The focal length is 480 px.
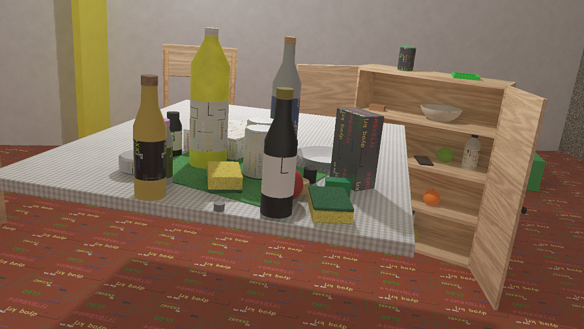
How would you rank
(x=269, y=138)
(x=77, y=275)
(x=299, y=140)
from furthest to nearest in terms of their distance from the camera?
(x=77, y=275) → (x=299, y=140) → (x=269, y=138)

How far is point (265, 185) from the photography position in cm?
86.5

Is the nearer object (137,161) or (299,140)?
(137,161)

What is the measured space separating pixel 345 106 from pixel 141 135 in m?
1.582

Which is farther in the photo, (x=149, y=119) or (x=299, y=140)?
(x=299, y=140)

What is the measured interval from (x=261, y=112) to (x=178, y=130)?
653 millimetres

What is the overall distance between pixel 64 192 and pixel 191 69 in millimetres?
367

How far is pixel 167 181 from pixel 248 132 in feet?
0.655

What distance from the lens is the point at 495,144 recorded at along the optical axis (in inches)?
81.32

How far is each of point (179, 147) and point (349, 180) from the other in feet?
1.432

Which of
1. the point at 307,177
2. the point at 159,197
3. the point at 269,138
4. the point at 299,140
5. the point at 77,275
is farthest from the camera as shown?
the point at 77,275

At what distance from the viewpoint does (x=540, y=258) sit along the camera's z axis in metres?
2.409

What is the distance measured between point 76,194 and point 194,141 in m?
0.278

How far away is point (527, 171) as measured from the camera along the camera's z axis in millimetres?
1755

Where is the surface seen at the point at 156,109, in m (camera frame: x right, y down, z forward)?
(-0.247, -0.100, 0.881)

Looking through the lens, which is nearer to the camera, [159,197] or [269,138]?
[269,138]

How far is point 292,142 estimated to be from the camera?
84.1cm

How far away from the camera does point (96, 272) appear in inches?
77.41

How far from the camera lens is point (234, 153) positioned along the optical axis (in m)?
1.184

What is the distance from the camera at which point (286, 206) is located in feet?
2.867

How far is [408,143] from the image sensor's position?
8.163ft

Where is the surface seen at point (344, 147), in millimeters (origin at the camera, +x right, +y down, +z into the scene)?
(116, -37, 1070)

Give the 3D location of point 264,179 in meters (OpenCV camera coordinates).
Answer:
(-0.050, 0.026, 0.866)
